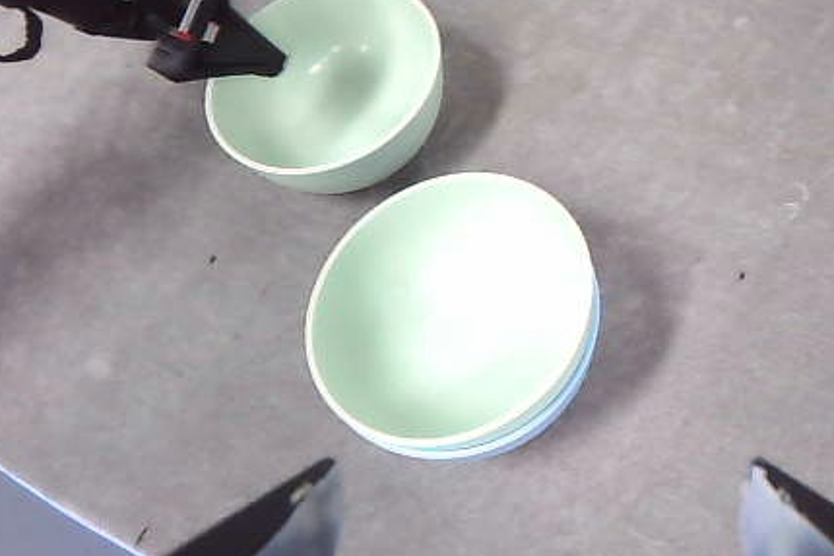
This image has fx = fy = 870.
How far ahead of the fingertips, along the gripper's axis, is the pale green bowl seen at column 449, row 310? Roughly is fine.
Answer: 31 centimetres
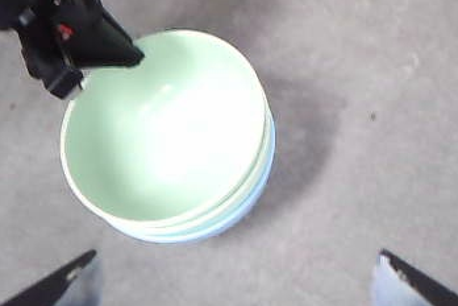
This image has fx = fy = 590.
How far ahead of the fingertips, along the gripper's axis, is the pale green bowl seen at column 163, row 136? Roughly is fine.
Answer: 29 centimetres
